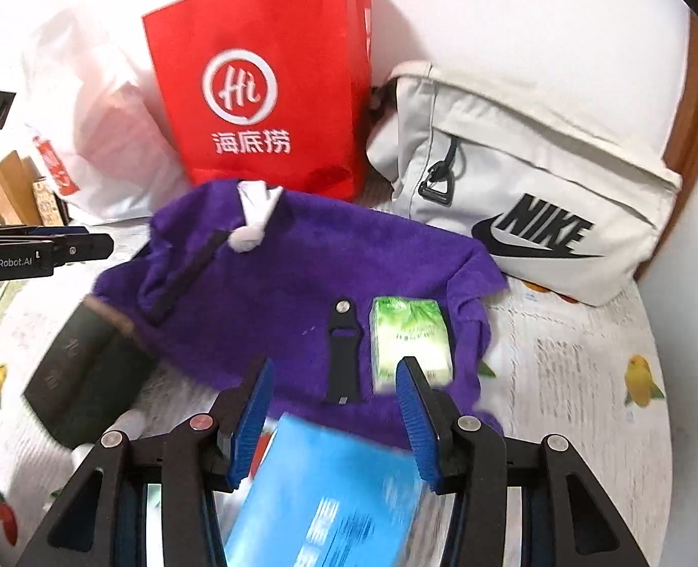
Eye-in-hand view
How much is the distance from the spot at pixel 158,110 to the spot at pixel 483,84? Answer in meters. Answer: Approximately 0.424 meters
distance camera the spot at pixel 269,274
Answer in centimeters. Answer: Approximately 29.4 centimeters
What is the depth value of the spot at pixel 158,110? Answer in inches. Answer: Approximately 13.5 inches
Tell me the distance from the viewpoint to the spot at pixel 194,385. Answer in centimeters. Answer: Approximately 22.4 centimeters
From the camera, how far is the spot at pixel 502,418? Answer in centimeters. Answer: Approximately 20.6 centimeters
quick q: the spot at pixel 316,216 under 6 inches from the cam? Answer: No
